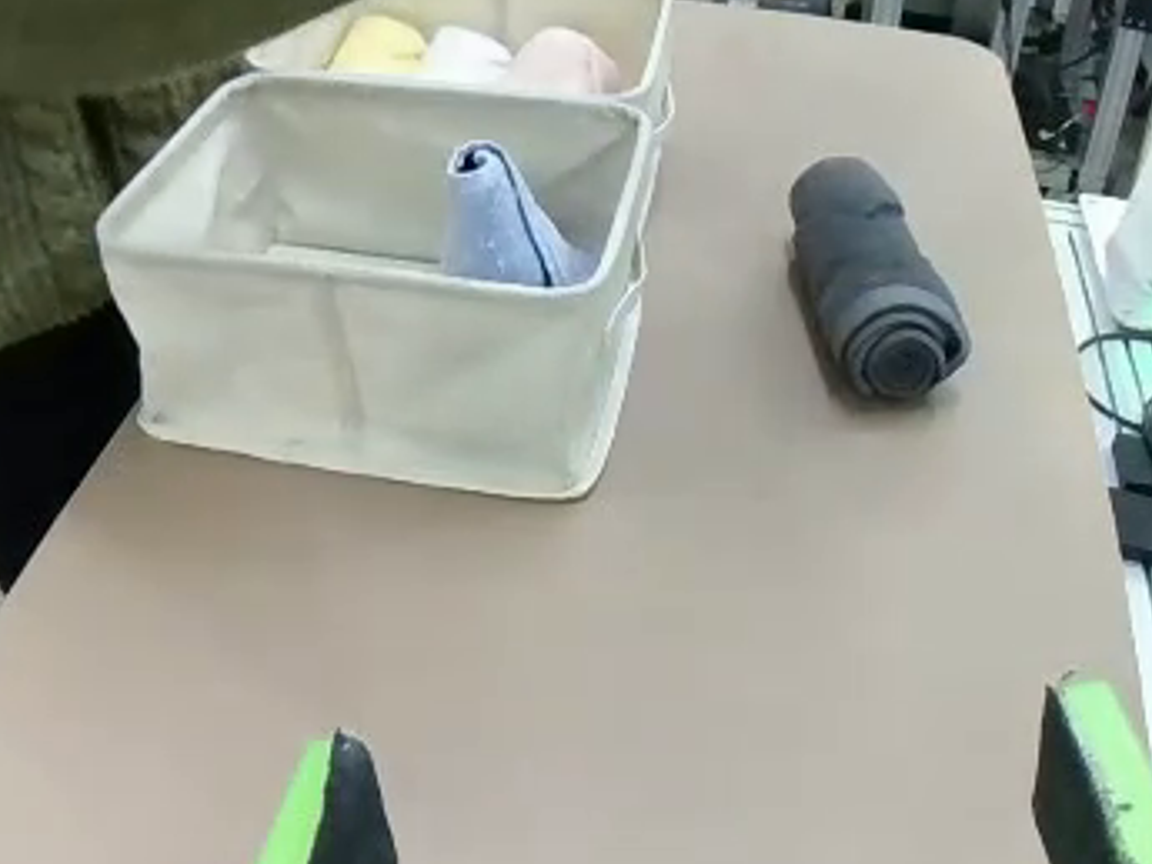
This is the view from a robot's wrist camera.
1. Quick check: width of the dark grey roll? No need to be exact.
3 inches
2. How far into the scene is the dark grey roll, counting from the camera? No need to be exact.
28 inches
